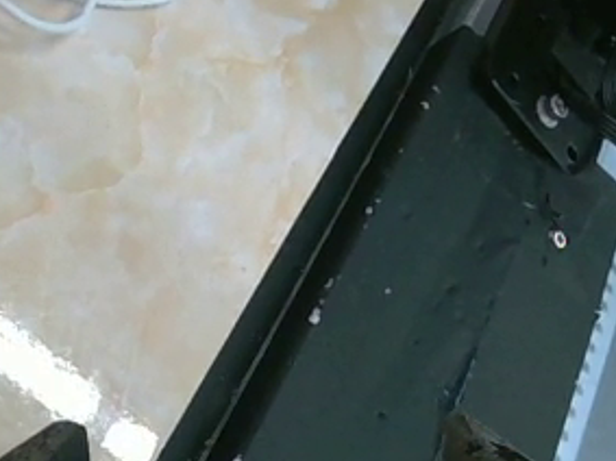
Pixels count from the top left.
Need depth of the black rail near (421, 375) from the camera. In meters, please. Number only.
0.279
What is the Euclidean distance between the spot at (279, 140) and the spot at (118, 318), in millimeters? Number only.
83
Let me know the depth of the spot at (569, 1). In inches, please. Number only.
14.9
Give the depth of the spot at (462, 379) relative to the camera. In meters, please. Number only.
0.290
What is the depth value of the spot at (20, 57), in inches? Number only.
8.7
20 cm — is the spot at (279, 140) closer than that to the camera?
No
